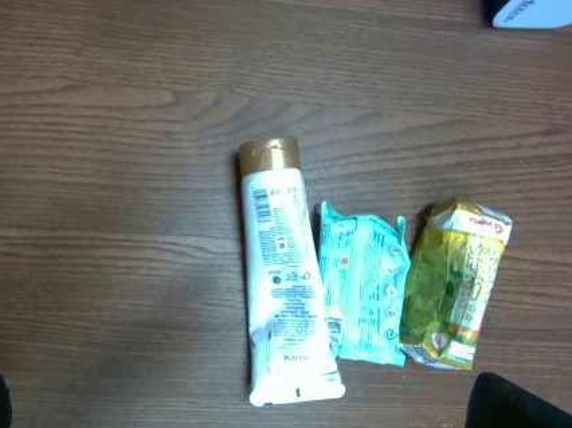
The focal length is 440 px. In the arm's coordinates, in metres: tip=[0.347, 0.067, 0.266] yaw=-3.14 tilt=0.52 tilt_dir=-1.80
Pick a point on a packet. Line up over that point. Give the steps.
Packet: at (365, 262)
Where the gripper would land: (187, 299)
Gap right in the picture ≈ 0.146 m
Gap up in the picture ≈ 0.033 m
Picture right, in the arm's axes = (cos(yaw), sin(yaw)) = (cos(-3.14), sin(-3.14)) = (-1.000, -0.002)
Picture up, in the arm's axes = (-sin(yaw), cos(yaw)) = (0.002, -1.000)
Move = gap right × picture right + gap up × picture up = 0.146 × (-1.000, -0.002) + 0.033 × (0.002, -1.000) = (-0.146, -0.033) m
Target = tip + move = (0.347, 0.067) + (-0.146, -0.033) = (0.201, 0.034) m
Length of the move = √((-0.146)² + (-0.033)²) = 0.150 m
Already lined up (within 0.02 m)? 0.150 ≥ 0.02, so no
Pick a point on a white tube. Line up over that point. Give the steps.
White tube: at (293, 366)
Where the gripper would land: (187, 299)
Gap right in the picture ≈ 0.082 m
Gap up in the picture ≈ -0.049 m
Picture right, in the arm's axes = (cos(yaw), sin(yaw)) = (cos(-3.14), sin(-3.14)) = (-1.000, -0.002)
Picture up, in the arm's axes = (-sin(yaw), cos(yaw)) = (0.002, -1.000)
Move = gap right × picture right + gap up × picture up = 0.082 × (-1.000, -0.002) + (-0.049) × (0.002, -1.000) = (-0.082, 0.049) m
Target = tip + move = (0.347, 0.067) + (-0.082, 0.049) = (0.265, 0.116) m
Length of the move = √((-0.082)² + 0.049²) = 0.096 m
Already lined up (within 0.02 m)? 0.096 ≥ 0.02, so no
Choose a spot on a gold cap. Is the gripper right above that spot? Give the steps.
Gold cap: at (266, 154)
Where the gripper would land: (187, 299)
Gap right in the picture ≈ 0.056 m
Gap up in the picture ≈ 0.113 m
Picture right, in the arm's axes = (cos(yaw), sin(yaw)) = (cos(-3.14), sin(-3.14)) = (-1.000, -0.002)
Picture up, in the arm's axes = (-sin(yaw), cos(yaw)) = (0.002, -1.000)
Move = gap right × picture right + gap up × picture up = 0.056 × (-1.000, -0.002) + 0.113 × (0.002, -1.000) = (-0.056, -0.113) m
Target = tip + move = (0.347, 0.067) + (-0.056, -0.113) = (0.291, -0.046) m
Length of the move = √((-0.056)² + (-0.113)²) = 0.126 m
Lined up (within 0.02 m)? 0.126 ≥ 0.02, so no
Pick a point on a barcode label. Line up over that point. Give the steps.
Barcode label: at (261, 195)
Where the gripper would land: (187, 299)
Gap right in the picture ≈ 0.053 m
Gap up in the picture ≈ 0.083 m
Picture right, in the arm's axes = (cos(yaw), sin(yaw)) = (cos(-3.14), sin(-3.14)) = (-1.000, -0.002)
Picture up, in the arm's axes = (-sin(yaw), cos(yaw)) = (0.002, -1.000)
Move = gap right × picture right + gap up × picture up = 0.053 × (-1.000, -0.002) + 0.083 × (0.002, -1.000) = (-0.053, -0.083) m
Target = tip + move = (0.347, 0.067) + (-0.053, -0.083) = (0.294, -0.016) m
Length of the move = √((-0.053)² + (-0.083)²) = 0.098 m
Already lined up (within 0.02 m)? 0.098 ≥ 0.02, so no
